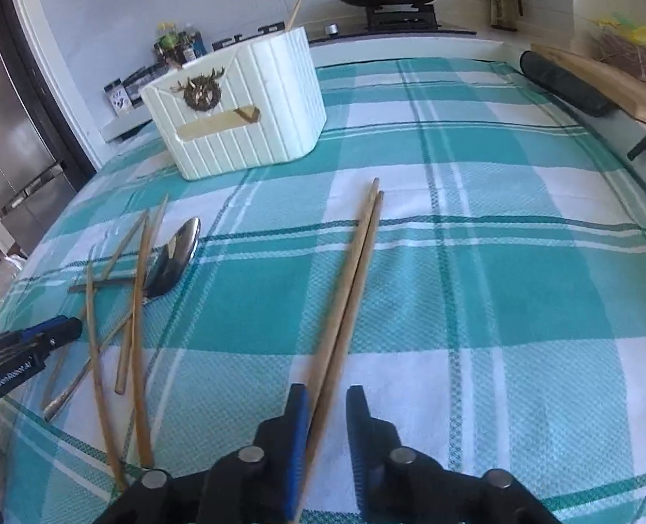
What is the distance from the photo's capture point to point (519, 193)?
20.3 centimetres

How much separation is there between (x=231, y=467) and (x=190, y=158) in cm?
31.4

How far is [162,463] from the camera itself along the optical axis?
0.122 m

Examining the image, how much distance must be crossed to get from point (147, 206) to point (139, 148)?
0.320 m

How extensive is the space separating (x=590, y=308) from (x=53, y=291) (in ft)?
1.575

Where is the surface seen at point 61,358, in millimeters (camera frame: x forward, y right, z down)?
(193, -225, 72)

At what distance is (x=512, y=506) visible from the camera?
0.149 feet

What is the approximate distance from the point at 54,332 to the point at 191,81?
9.47 inches

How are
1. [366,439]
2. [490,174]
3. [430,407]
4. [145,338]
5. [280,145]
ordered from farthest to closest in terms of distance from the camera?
[280,145]
[490,174]
[145,338]
[430,407]
[366,439]

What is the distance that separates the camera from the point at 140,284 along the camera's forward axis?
209 mm

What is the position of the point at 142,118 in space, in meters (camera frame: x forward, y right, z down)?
(0.682, -0.469, -0.398)

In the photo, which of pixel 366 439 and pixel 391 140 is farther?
pixel 391 140

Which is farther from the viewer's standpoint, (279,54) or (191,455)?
(279,54)

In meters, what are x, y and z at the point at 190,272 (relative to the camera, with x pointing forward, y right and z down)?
(0.219, -0.097, 0.005)

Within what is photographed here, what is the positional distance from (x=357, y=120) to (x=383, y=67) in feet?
0.910

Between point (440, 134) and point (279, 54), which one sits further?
point (440, 134)

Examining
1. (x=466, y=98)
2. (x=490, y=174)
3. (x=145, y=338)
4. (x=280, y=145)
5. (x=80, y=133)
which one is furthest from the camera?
(x=80, y=133)

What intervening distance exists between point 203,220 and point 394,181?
0.161 metres

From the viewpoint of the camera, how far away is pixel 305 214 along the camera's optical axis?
232 millimetres

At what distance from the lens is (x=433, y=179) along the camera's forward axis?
23.1 cm

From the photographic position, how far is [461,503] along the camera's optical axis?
2.13 inches

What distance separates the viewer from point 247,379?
0.489 feet

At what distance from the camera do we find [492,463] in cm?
9.7
